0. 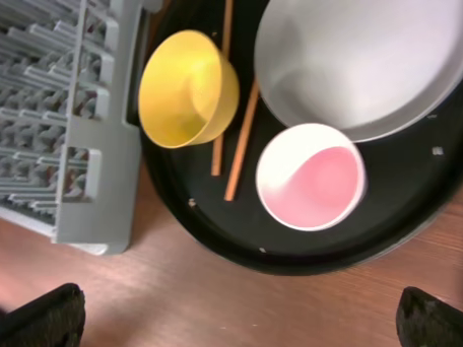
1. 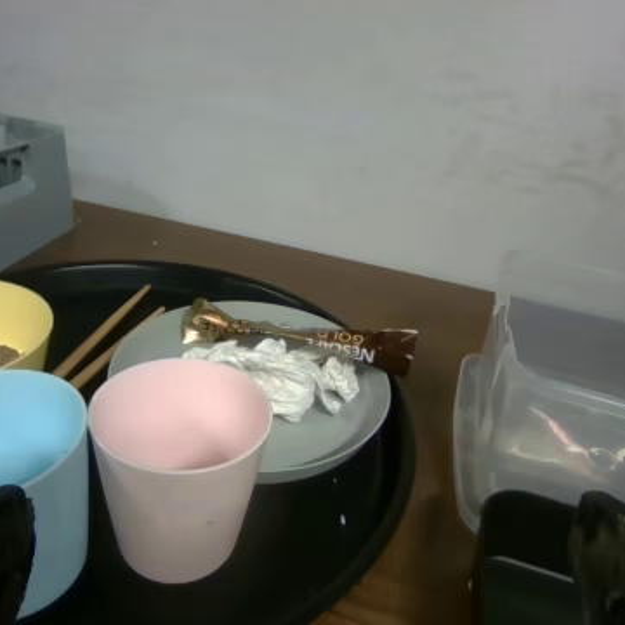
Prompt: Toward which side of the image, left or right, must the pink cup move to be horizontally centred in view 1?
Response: right

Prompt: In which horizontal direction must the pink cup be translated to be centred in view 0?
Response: left

